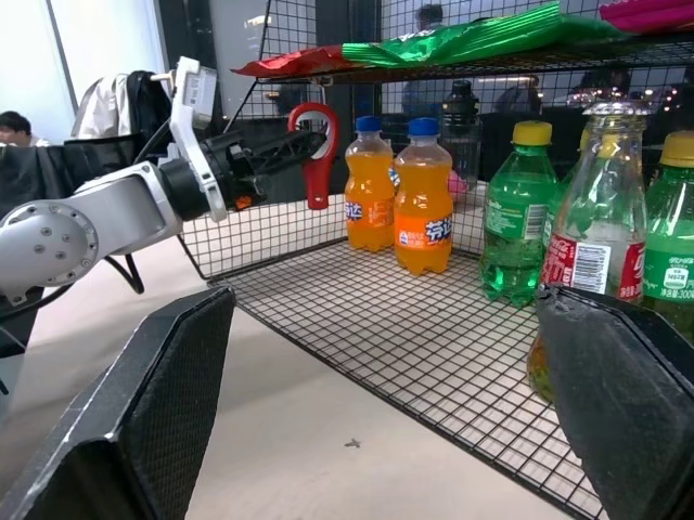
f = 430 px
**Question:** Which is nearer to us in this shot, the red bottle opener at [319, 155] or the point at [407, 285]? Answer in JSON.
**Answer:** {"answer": "red bottle opener at [319, 155]"}

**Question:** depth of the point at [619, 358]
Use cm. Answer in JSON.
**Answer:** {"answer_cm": 7.0}

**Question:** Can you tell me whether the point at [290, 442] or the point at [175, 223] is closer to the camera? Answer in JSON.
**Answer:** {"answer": "point at [290, 442]"}

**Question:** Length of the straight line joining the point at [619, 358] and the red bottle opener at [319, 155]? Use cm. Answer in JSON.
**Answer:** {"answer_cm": 33.5}

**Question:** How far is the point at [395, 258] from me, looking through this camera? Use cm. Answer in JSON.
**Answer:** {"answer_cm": 51.3}

